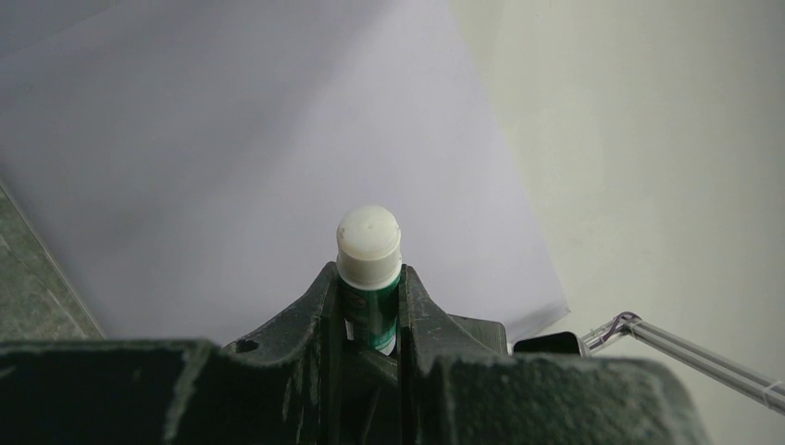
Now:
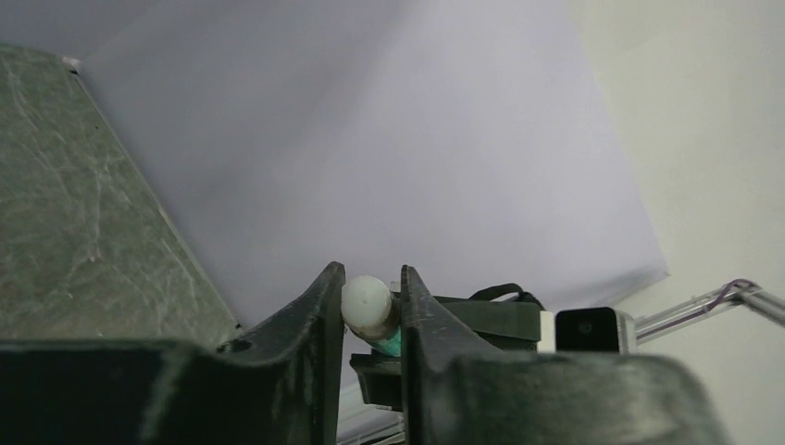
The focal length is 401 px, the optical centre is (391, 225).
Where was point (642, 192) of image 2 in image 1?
[545, 237]
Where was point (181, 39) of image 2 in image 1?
[90, 70]
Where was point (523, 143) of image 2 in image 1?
[443, 191]
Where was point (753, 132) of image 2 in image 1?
[623, 187]
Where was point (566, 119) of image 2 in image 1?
[480, 171]
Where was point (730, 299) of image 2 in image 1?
[620, 330]
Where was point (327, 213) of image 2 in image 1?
[250, 259]
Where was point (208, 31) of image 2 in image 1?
[124, 65]
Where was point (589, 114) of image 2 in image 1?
[499, 167]
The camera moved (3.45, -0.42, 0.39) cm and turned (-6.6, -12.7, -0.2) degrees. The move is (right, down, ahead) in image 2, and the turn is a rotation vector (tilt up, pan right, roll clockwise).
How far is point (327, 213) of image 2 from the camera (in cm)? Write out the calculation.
Same point in image 1: (250, 259)
Lens distortion: small
Corrected for the turn = (250, 259) rotated by (6.6, 12.7, 0.2) degrees = (344, 212)
Disparity in x = 344 - 327 = 17 px
Pixels from centre = 344 - 391 = -47 px
Depth = (focal length * move right - pixels from centre * move ahead) / disparity = (401 * 3.45 - (-47) * 0.39) / 17 = (1383.45 - (-18.33)) / 17 = 1401.78 / 17 = 82.5 cm
